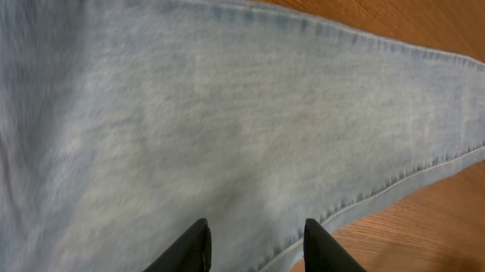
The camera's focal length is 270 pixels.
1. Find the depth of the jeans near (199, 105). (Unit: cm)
17.8
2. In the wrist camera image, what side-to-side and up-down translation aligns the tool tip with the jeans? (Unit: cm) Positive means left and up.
(3.9, 1.4)
